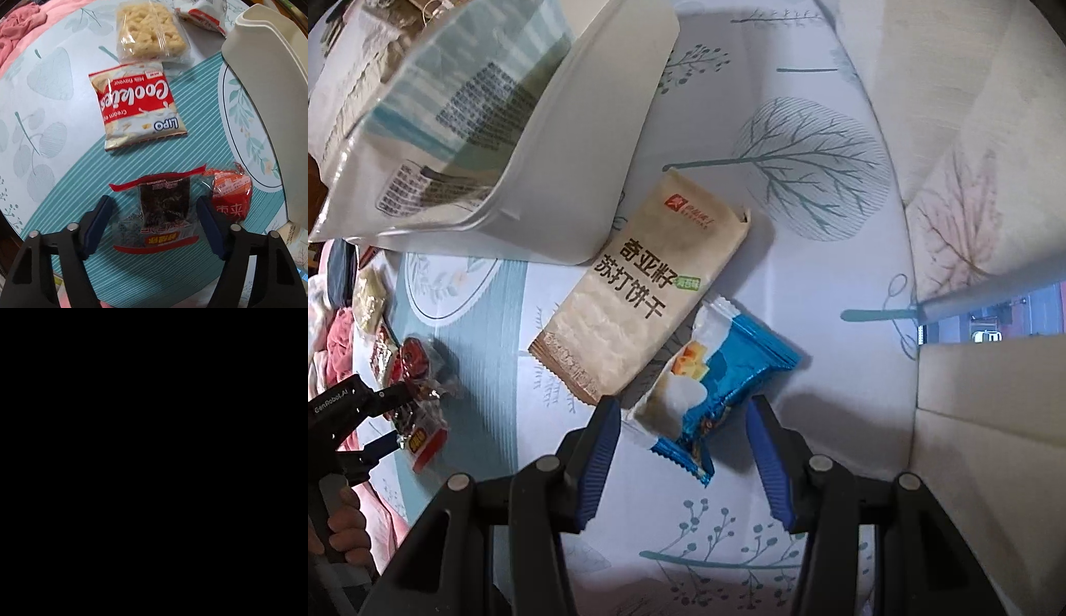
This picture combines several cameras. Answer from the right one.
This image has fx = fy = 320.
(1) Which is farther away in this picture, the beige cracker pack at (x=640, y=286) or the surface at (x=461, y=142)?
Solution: The beige cracker pack at (x=640, y=286)
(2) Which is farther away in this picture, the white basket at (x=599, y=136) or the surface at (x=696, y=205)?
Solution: The surface at (x=696, y=205)
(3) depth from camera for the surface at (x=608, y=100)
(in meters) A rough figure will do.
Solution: 0.13 m
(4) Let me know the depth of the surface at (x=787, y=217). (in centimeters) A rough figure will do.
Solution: 15 cm
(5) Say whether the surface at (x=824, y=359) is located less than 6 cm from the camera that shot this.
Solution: No
